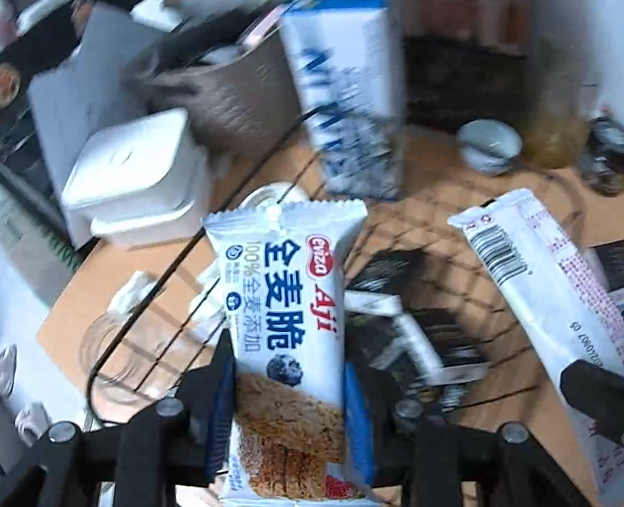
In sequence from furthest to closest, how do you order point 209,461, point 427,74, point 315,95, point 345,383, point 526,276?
point 427,74, point 315,95, point 526,276, point 345,383, point 209,461

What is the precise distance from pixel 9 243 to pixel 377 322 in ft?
1.349

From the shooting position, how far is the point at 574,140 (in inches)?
11.70

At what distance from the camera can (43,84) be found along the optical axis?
0.864ft

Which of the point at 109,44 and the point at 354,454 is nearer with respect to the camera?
the point at 354,454

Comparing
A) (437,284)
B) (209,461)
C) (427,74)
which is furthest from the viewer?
(427,74)

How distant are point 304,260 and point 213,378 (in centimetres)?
4.3

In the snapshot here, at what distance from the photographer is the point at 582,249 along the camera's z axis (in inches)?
10.82

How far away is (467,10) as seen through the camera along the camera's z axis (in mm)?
253

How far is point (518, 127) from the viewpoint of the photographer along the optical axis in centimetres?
32.6

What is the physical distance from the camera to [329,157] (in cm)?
31.1

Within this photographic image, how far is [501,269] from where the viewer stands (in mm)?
129

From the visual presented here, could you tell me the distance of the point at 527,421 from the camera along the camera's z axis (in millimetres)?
214

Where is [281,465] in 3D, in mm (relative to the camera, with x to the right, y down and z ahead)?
(-8, 60, 90)

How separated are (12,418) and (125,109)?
1.434 meters

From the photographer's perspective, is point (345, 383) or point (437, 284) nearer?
point (345, 383)

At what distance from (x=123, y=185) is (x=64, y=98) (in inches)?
5.58

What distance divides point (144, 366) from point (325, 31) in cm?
31.4

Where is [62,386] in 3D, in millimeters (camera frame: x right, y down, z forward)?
(-938, 518, 1068)

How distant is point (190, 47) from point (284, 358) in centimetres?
32.7

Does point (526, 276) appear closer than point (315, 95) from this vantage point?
Yes

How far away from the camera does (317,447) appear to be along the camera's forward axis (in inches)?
3.58

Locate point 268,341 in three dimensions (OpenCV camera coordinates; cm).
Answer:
(-1.2, 2.5, 10.1)
